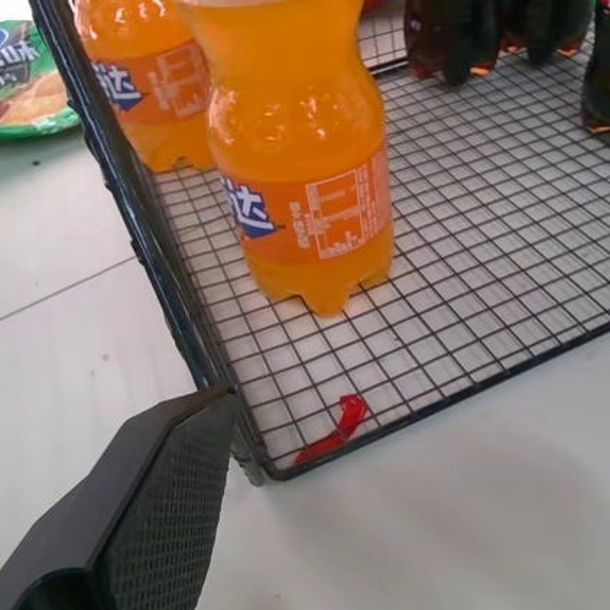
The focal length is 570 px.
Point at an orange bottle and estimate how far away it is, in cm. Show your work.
Position in the image: (299, 172)
Endpoints: (217, 166), (385, 130)
Apparent size = √((385 − 217)² + (166 − 130)²) = 172 px
Actual size ≈ 6.1 cm
Distance from the camera = focal length × actual size ÷ apparent size = 570 × 6.1 ÷ 172 = 20.2 cm
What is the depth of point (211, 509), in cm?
8.9
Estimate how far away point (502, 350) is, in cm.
21.7
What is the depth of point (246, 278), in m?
0.260
